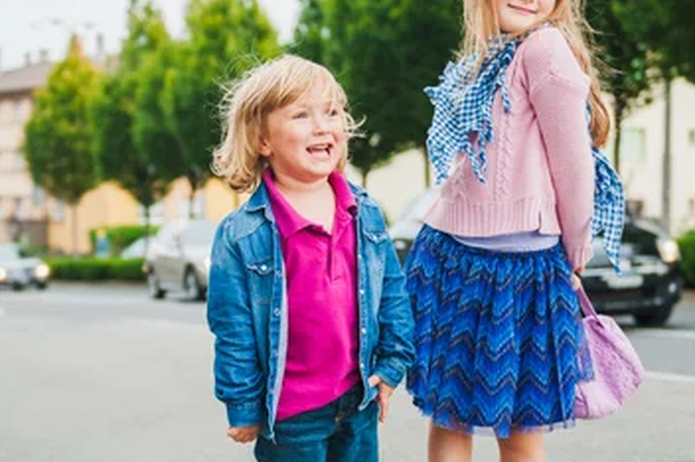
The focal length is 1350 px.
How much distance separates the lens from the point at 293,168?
3.41 meters

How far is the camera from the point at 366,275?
3.37 m

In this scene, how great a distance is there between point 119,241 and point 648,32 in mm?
43154

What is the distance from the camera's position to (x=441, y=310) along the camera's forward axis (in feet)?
11.6

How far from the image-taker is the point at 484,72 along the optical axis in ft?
11.7

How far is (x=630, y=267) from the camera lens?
14.1m

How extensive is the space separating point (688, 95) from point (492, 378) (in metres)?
55.2

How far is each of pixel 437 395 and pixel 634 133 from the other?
53180mm

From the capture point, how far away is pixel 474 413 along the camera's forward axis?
346 centimetres

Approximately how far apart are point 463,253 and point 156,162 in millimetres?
41278

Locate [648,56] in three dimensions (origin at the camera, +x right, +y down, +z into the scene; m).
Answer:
(5.34, -3.10, 24.13)

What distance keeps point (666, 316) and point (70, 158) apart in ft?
147

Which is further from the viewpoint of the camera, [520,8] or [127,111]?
[127,111]

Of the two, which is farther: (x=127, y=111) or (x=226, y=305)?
(x=127, y=111)

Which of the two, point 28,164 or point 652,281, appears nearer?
point 652,281

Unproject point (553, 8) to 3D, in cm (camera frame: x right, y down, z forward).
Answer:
(54, -59, 359)

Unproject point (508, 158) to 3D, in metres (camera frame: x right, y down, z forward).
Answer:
(0.42, -0.19, 3.51)

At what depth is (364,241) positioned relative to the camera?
11.1 ft

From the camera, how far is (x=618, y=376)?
11.9 ft

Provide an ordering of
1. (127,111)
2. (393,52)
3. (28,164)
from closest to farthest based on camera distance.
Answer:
(393,52), (127,111), (28,164)

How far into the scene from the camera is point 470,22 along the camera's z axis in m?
3.61

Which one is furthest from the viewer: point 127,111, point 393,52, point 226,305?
point 127,111

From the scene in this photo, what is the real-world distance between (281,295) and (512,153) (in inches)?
28.8
